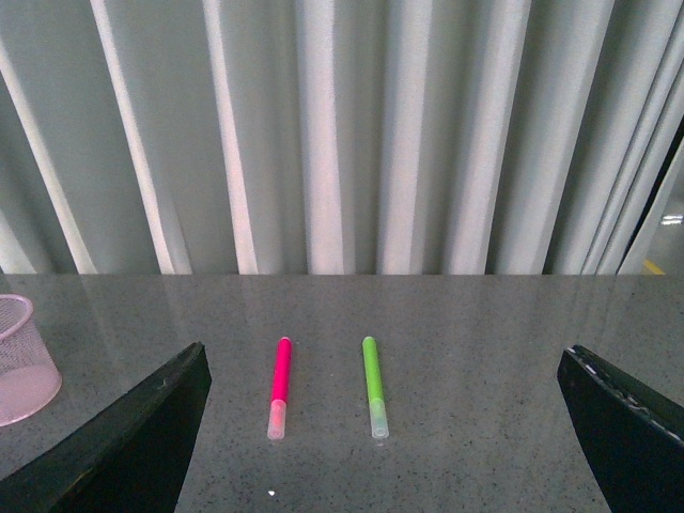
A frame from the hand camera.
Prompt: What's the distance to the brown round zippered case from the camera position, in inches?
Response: I don't see any brown round zippered case in this image.

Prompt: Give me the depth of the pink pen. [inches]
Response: 17.6 inches.

